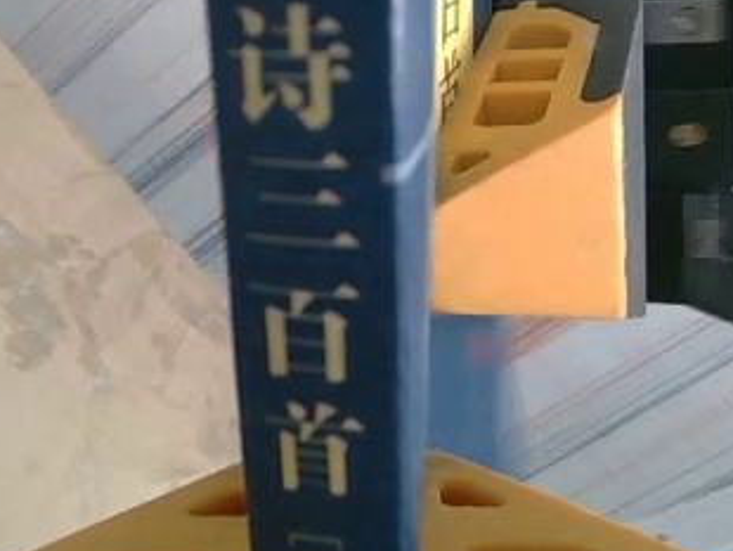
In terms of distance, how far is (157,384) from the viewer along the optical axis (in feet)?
1.92

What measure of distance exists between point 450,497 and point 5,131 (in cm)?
57.4

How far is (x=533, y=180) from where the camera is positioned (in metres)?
0.13

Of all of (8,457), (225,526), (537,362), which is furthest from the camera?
(537,362)

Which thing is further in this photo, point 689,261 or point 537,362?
point 537,362

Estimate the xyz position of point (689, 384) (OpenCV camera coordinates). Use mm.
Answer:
(270, 89, 800)

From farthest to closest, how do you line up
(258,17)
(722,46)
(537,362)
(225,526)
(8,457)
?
(537,362)
(8,457)
(722,46)
(225,526)
(258,17)

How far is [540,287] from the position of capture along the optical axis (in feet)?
0.44

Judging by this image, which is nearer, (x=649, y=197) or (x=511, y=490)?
(x=511, y=490)

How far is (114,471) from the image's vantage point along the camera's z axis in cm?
51.1

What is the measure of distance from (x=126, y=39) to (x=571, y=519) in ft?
2.26

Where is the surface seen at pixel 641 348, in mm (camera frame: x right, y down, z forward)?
(229, 59, 789)

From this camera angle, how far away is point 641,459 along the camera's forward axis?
32.94 inches

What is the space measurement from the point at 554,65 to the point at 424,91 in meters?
0.11

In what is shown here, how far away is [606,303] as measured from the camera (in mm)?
140

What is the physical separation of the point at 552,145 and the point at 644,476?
2.541ft

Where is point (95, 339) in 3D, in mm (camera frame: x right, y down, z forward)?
(-163, 37, 556)

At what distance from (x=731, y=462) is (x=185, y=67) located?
0.57m

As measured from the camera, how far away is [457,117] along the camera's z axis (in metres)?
0.14

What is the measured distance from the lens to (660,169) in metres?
0.19

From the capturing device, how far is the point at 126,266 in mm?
624

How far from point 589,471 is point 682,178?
69.7 cm

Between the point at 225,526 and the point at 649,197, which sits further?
the point at 649,197
